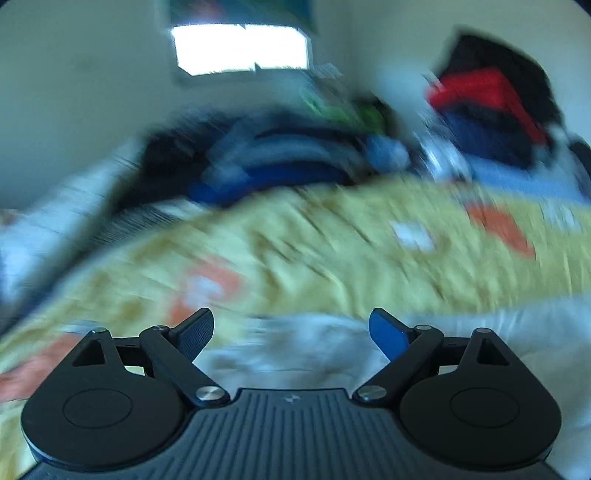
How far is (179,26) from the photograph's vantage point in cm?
123.2

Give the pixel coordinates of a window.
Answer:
[240, 48]

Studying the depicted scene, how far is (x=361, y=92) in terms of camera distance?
7.412 ft

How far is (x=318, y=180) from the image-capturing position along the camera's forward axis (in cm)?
40.9

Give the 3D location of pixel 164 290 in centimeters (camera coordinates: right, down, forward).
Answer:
(-14.2, 4.9, 28.4)

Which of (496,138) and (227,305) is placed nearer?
(227,305)

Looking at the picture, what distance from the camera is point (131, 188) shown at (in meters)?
0.557

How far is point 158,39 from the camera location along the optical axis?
1.205 meters

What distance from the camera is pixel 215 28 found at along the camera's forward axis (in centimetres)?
138.8

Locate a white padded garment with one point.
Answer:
[295,350]

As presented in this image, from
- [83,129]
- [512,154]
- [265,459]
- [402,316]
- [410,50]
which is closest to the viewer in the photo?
[265,459]

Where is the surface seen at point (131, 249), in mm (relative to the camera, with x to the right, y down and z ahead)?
(-241, 5, 368)

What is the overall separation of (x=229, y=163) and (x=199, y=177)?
128 mm

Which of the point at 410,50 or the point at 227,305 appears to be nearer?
the point at 227,305

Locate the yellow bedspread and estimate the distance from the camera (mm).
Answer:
(332, 250), 279 mm

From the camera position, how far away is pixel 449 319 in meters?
0.187

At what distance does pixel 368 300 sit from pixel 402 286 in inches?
1.37

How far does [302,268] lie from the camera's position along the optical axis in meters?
0.256

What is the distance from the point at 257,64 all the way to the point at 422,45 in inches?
51.74

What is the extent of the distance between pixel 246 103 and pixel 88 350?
198.3 centimetres
